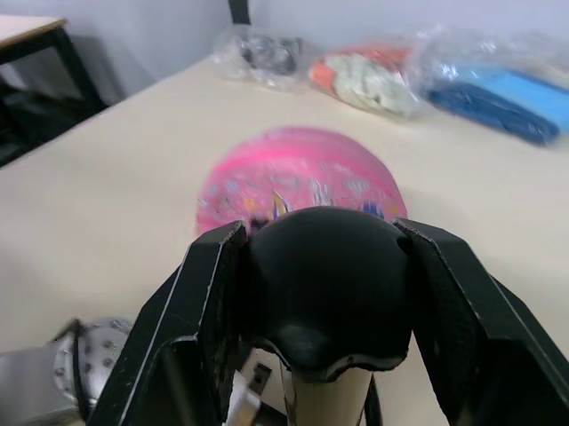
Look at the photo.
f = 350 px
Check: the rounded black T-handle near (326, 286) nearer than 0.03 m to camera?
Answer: No
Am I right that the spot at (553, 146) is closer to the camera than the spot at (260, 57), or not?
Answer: Yes
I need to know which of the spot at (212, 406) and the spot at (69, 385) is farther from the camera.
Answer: The spot at (69, 385)
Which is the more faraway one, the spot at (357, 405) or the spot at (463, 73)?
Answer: The spot at (463, 73)
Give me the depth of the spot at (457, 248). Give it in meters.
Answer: 0.072 m
